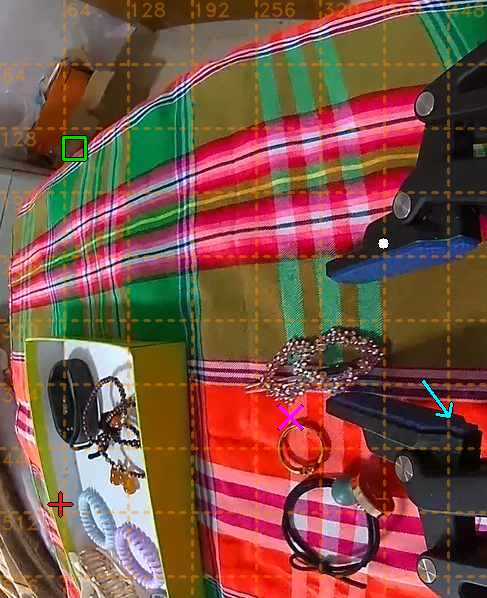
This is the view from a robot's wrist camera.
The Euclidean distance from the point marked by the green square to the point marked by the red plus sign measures ninety-eight centimetres.
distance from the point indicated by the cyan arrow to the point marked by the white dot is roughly five centimetres
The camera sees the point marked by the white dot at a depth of nine centimetres.
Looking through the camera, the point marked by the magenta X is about fourteen centimetres away.
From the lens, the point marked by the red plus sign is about twenty-three centimetres away.
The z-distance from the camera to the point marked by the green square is eighty-nine centimetres.
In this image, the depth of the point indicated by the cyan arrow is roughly seven centimetres.
